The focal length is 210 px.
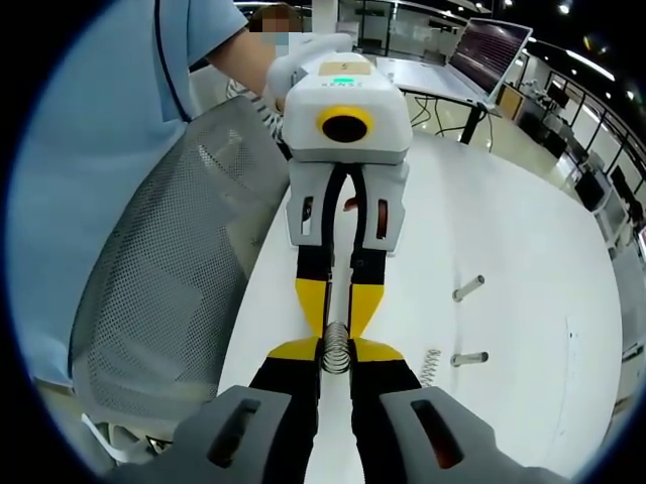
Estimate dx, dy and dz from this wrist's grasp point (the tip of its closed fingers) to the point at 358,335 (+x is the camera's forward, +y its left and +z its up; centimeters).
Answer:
(0.8, -1.4, 0.2)

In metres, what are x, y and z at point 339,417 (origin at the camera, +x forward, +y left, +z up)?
(0.174, -0.009, -0.183)

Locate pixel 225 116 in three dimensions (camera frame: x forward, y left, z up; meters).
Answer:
(0.232, 0.148, 0.182)

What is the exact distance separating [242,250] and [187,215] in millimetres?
100

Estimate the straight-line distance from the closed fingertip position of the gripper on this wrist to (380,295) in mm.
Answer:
41

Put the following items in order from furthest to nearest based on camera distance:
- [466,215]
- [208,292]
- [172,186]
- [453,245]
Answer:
[466,215] > [453,245] > [208,292] > [172,186]

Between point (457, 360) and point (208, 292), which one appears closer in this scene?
point (457, 360)

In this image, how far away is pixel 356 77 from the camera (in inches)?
3.00

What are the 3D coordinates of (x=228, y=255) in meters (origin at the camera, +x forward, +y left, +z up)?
(0.268, 0.140, -0.013)

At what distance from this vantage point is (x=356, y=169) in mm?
140

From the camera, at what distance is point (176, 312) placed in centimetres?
19.1

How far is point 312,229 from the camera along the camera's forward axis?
0.456ft

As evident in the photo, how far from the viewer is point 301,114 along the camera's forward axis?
0.091 m

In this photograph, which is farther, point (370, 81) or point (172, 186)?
point (172, 186)

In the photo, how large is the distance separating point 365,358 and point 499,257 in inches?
12.63

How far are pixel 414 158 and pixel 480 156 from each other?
227 mm

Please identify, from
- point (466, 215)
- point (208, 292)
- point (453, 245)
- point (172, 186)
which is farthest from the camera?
point (466, 215)

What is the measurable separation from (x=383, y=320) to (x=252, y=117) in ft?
1.101

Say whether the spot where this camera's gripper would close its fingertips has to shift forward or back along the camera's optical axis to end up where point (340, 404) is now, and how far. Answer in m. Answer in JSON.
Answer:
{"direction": "forward", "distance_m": 0.057}

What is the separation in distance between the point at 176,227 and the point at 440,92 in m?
0.507

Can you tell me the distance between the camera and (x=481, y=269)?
0.261 metres

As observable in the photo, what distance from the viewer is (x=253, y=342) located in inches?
8.58

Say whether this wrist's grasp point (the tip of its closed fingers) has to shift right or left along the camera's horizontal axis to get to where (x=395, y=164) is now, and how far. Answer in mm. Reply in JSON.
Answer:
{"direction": "right", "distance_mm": 39}

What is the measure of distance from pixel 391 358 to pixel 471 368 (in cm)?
21.1

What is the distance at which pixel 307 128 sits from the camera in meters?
0.101

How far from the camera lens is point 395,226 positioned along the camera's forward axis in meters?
0.133
